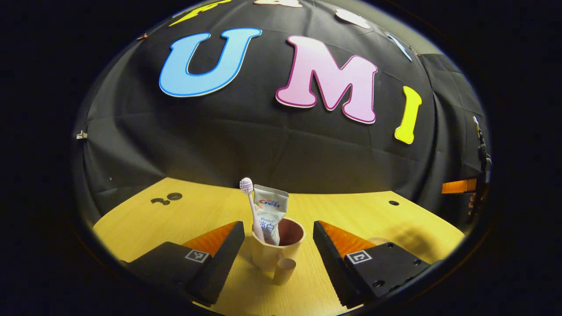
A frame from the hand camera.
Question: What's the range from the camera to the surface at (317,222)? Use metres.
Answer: 0.132

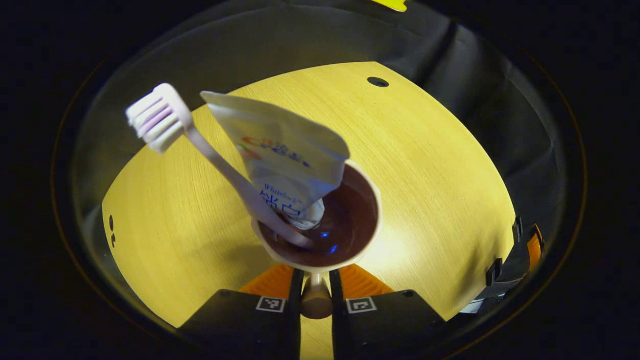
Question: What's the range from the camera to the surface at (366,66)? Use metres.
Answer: 0.370

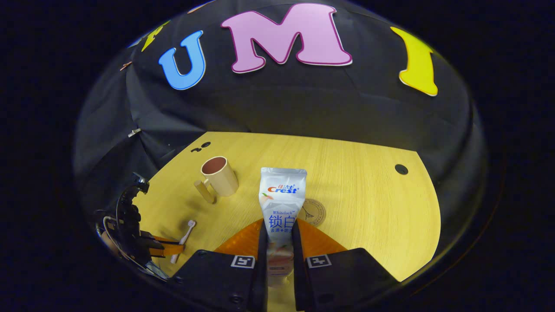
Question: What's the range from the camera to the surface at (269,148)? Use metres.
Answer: 0.527

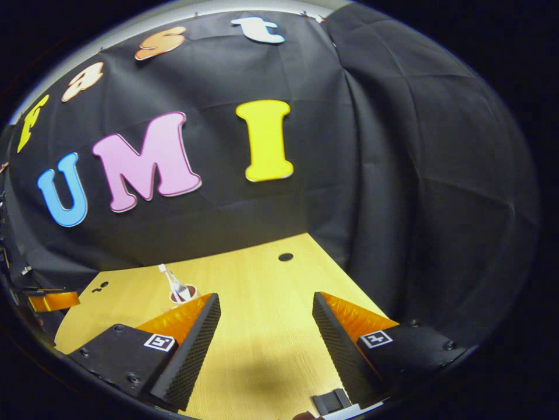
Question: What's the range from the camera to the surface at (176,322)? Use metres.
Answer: 0.084

